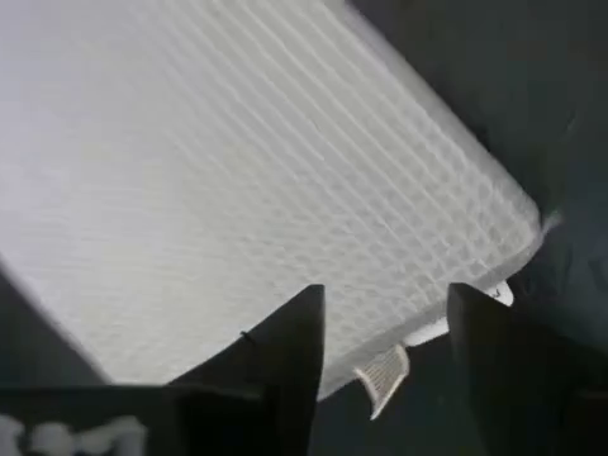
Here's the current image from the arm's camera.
How far does the camera sit from the spot at (x=117, y=131)?
a. 20.2 cm b. 9.8 cm
=> a. 20.2 cm
Give me the range from the camera to the spot at (x=88, y=27).
a. 50.5 cm b. 19.3 cm c. 31.2 cm d. 11.9 cm
=> b. 19.3 cm
What's the range from the camera to the spot at (x=381, y=205)?
a. 17.0 cm b. 34.6 cm
=> a. 17.0 cm
